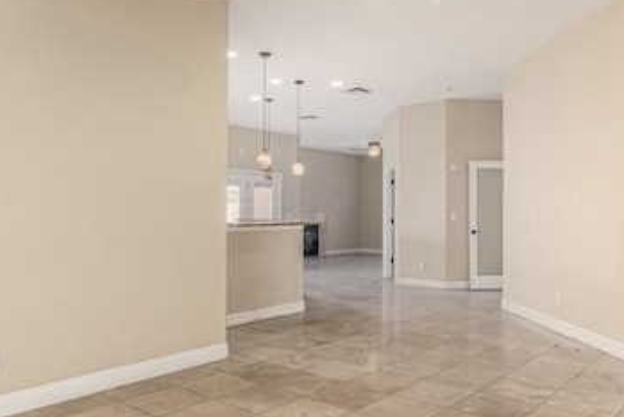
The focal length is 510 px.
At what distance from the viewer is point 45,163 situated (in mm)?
3358

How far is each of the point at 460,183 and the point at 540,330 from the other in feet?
11.5

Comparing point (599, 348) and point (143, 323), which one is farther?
point (599, 348)

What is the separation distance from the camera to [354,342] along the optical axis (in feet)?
16.3

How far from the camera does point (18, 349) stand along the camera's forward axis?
3.24m

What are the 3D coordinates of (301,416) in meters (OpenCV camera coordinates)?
(-0.06, 1.30, 3.15)

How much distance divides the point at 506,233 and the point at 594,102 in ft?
7.61

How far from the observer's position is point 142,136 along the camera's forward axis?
12.6 feet

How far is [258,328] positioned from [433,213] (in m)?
4.18

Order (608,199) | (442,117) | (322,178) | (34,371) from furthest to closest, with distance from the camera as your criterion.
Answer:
1. (322,178)
2. (442,117)
3. (608,199)
4. (34,371)

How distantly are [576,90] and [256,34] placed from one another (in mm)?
3383

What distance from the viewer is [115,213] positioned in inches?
145

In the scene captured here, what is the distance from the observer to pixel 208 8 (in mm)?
4265

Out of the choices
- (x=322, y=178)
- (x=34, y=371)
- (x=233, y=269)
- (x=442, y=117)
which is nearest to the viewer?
(x=34, y=371)

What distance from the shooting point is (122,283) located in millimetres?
3723

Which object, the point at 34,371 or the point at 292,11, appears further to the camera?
the point at 292,11

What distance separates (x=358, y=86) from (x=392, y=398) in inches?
214

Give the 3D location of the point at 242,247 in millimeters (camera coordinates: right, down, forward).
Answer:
(-807, 463, 5928)

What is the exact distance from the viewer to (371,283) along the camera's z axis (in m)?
9.08

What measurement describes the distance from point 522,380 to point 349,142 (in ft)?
33.4

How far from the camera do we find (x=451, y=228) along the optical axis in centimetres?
843

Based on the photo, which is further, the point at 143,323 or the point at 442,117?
the point at 442,117

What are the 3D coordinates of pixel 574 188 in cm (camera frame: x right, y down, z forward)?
(267, -20, 506)
